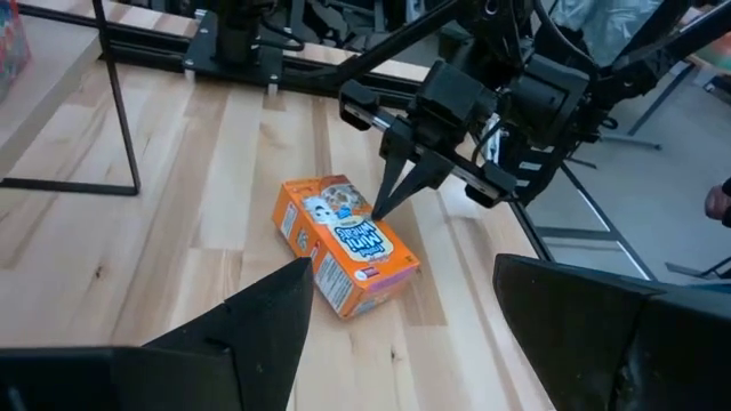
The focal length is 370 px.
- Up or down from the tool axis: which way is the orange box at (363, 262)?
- down
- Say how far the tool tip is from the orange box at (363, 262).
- 0.187 metres
